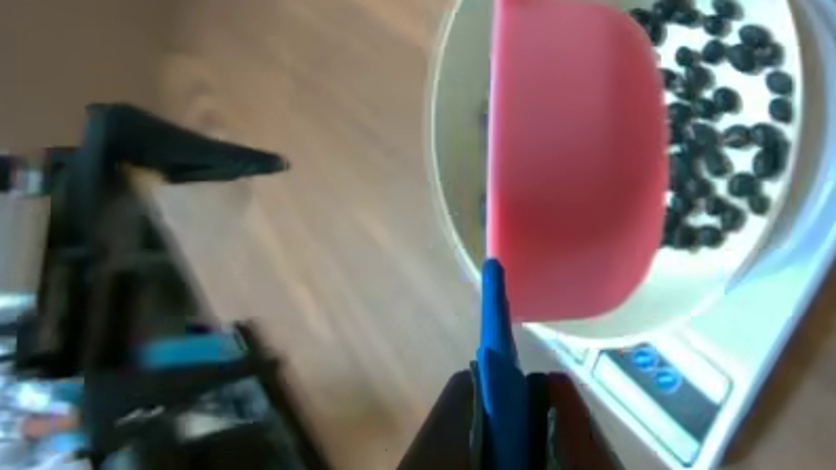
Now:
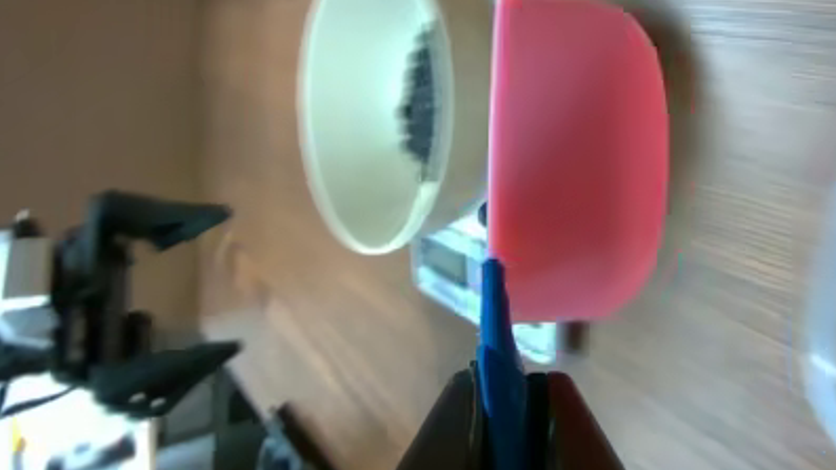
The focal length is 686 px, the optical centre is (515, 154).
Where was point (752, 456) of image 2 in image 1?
out of view
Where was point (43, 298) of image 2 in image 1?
[19, 284]
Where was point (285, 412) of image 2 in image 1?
[248, 330]
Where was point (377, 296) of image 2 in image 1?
[414, 263]
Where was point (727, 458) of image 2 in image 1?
out of view
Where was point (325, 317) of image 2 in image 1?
[327, 252]
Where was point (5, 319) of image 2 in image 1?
out of view
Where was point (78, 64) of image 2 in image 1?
out of view
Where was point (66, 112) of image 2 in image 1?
out of view
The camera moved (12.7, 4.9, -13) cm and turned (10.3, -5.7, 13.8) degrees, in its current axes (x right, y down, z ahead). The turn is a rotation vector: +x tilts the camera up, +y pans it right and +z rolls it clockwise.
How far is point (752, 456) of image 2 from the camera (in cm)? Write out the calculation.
Same point in image 1: out of view, so can't triangulate
Depth by eye ≈ 30.9 cm
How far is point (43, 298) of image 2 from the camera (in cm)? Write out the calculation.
Same point in image 1: (19, 284)
Lens distortion: small
With the camera's turn undone = (19, 284) rotated by (-10.3, 5.7, -13.8) degrees = (147, 514)
Shift in y = 514 − 298 = 216 px
Pixels from centre = 514 − 154 = 360 px
Depth = (focal length × move down − pixels from centre × move ahead) ÷ shift = (686 × 4.9 − 360 × (-13)) ÷ 216 = (3361.4 − (-4680)) ÷ 216 = 8041.4 ÷ 216 = 37.2 cm
